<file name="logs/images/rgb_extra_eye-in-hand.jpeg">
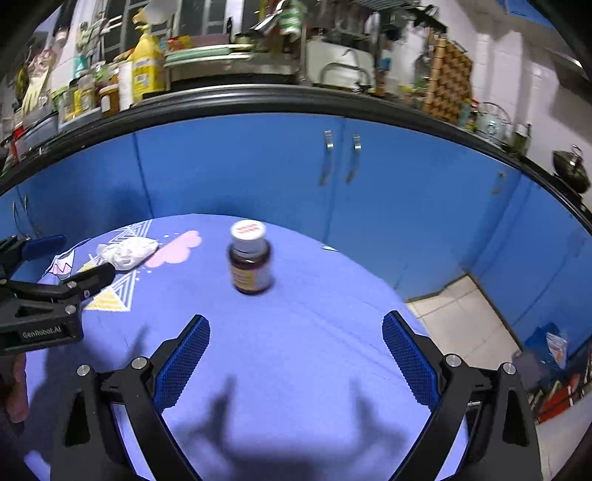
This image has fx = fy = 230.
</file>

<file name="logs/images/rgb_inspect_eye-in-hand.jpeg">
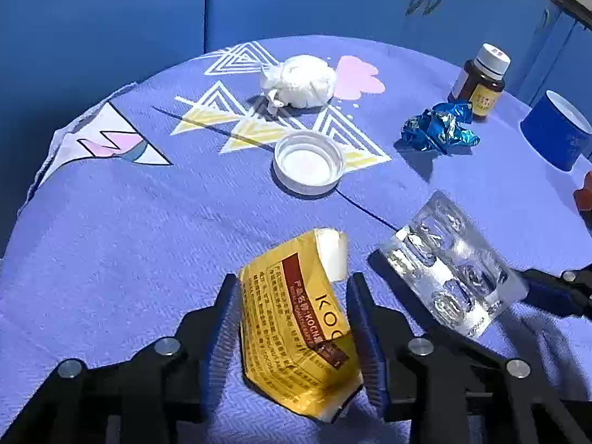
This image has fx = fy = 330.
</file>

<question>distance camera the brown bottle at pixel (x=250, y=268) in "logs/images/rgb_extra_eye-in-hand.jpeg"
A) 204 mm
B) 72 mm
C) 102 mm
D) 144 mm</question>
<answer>A</answer>
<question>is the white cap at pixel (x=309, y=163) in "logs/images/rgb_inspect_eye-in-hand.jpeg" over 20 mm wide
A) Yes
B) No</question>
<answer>A</answer>
